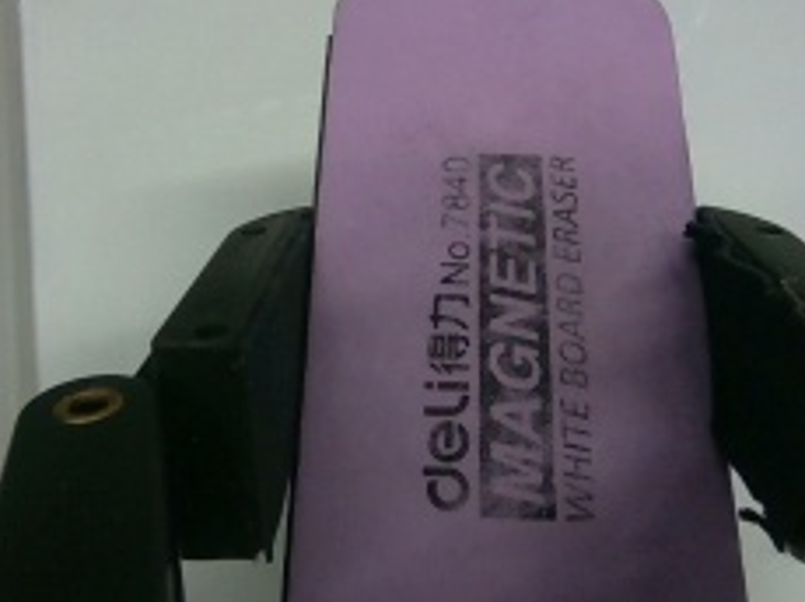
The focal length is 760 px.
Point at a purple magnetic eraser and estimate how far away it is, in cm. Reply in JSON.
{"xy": [516, 512], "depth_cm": 7.7}
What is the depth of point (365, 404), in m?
0.08
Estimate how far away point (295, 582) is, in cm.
7.5
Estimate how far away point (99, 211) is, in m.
0.18
